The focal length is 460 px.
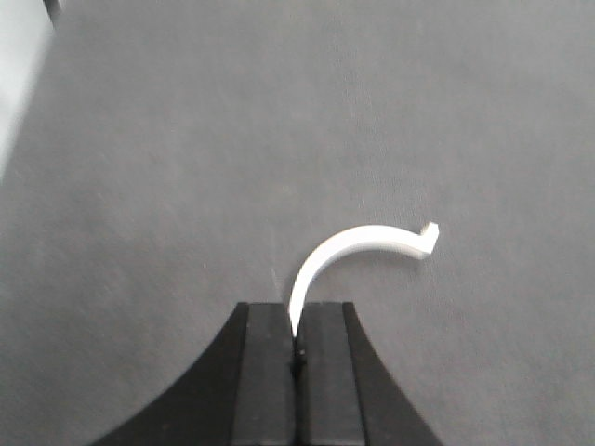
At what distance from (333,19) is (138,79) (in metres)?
0.24

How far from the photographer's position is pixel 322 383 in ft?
0.27

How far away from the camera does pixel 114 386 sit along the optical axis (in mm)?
330

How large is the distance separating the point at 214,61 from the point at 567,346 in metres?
0.43

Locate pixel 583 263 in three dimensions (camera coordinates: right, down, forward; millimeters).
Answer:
(268, 56, 418)

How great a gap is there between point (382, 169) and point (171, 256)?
21.6 cm

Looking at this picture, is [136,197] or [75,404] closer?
[75,404]

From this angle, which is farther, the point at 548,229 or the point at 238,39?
the point at 238,39

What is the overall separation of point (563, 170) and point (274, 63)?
32.3cm

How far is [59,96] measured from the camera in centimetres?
46.2

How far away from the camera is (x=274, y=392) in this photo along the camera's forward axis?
7.9 cm

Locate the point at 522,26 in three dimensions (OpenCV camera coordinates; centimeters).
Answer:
(30.0, -22.3, 58.8)

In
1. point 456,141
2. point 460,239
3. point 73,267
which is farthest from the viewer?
point 456,141

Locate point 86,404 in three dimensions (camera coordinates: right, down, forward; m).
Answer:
(-0.140, 0.142, 0.322)

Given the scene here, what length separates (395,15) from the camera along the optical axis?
1.884 feet

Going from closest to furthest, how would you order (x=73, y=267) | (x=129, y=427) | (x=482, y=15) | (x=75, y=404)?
1. (x=129, y=427)
2. (x=75, y=404)
3. (x=73, y=267)
4. (x=482, y=15)

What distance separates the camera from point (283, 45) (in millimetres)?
526

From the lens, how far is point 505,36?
57.4 centimetres

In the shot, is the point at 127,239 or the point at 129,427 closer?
the point at 129,427

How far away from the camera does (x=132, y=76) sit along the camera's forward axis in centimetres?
48.1

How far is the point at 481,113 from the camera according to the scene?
0.50 m

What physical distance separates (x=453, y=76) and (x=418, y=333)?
0.31 meters

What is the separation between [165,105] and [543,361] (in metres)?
0.41
